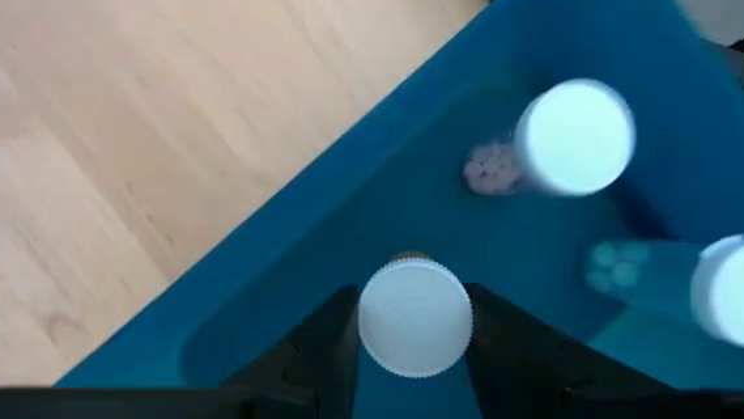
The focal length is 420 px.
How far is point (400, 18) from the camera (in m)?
0.158
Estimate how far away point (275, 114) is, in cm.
15.6
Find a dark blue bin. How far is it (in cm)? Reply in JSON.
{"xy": [378, 200], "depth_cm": 15.8}
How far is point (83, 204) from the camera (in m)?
0.152
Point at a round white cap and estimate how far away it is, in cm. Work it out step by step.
Location: (415, 309)
Edges: (415, 258), (415, 377)
Size in the image = 377 - 258 = 119 px
Real size ≈ 2.6 cm
Depth = focal length * real size / size in the image = 420 * 2.6 / 119 = 9.2 cm
